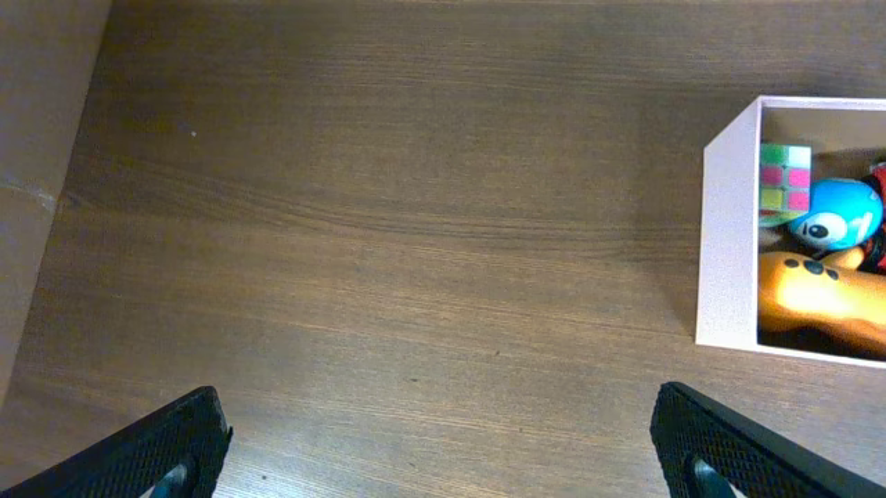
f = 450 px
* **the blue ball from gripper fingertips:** 0.406 metres
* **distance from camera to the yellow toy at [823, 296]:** 0.330 metres
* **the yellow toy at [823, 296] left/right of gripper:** right
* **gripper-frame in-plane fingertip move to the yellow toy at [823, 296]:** 0.281 metres to the right and 0.105 metres down
